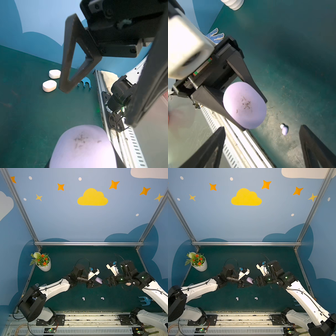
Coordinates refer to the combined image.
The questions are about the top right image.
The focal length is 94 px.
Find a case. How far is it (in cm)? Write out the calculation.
Location: (244, 105)
Edge pixels: (228, 87), (261, 122)
Size in the image = sqrt((261 - 228)**2 + (122 - 87)**2) = 48 px
True size ~ 5.5 cm
Distance from the camera = focal length * true size / size in the image = 94 * 5.5 / 48 = 10.8 cm
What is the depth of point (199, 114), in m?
0.478
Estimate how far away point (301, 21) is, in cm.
33.6
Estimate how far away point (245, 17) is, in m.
0.475
